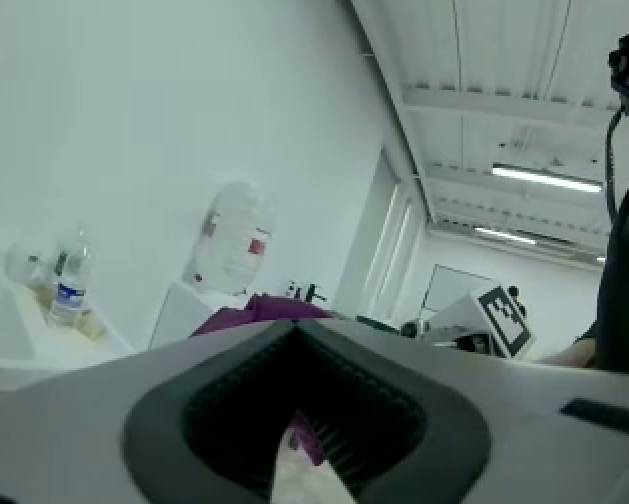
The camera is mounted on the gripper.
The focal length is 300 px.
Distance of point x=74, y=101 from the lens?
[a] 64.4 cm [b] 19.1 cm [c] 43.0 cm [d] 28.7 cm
a
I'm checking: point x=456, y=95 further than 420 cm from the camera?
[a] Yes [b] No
b
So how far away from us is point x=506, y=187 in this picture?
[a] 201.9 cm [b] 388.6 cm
b
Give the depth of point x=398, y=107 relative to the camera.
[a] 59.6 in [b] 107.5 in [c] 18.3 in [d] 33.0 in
b
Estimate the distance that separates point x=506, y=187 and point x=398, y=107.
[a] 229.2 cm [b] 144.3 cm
a
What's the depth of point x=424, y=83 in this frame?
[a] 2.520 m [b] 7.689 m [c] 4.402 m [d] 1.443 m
a
